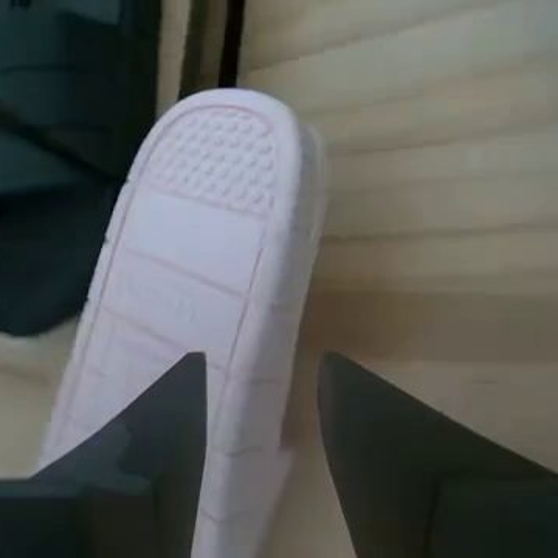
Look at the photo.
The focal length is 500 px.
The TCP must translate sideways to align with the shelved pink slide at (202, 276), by 1.8 centimetres to the left.
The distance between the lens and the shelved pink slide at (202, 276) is 17.7 centimetres.
